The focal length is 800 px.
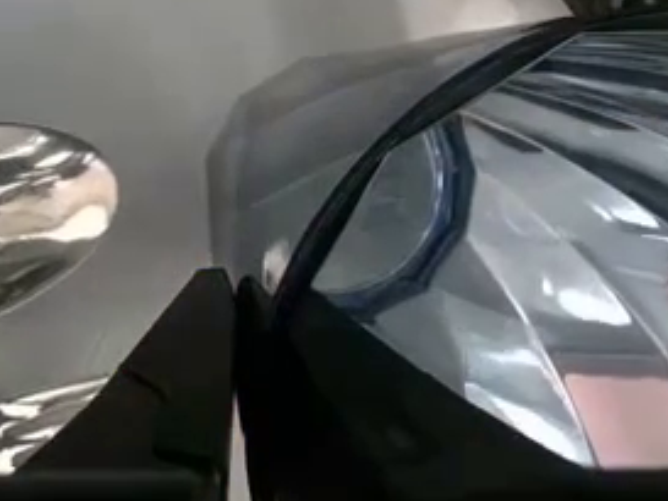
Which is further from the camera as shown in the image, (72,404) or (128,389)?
(72,404)

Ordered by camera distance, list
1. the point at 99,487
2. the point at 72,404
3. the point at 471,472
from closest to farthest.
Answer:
the point at 99,487, the point at 471,472, the point at 72,404

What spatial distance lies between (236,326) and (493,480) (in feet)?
0.12

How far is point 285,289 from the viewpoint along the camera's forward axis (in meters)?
0.10

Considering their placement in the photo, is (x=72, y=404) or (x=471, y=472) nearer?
(x=471, y=472)

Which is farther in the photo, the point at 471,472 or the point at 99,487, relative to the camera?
the point at 471,472

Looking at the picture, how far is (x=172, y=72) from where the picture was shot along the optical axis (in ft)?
0.64

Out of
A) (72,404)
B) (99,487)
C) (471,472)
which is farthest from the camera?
(72,404)

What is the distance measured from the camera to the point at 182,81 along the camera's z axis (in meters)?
0.20

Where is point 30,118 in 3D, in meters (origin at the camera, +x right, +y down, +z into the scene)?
(-0.068, -0.030, 0.170)

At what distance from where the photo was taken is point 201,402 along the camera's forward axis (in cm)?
7.0

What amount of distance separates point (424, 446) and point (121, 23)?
15.2 centimetres

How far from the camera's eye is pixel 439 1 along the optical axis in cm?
26.8

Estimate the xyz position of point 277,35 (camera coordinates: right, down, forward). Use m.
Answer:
(-0.016, -0.060, 0.220)

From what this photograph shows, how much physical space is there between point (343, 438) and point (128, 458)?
1.9 cm

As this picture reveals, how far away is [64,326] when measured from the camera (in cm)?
17.4

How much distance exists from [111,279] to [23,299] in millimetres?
24

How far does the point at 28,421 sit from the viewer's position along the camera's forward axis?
6.44 inches

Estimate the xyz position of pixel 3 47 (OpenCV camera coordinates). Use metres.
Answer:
(-0.074, -0.045, 0.167)

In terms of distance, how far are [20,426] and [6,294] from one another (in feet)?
0.09

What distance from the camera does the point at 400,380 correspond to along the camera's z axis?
78 millimetres

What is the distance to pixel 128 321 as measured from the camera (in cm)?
18.5

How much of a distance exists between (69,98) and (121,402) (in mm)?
127
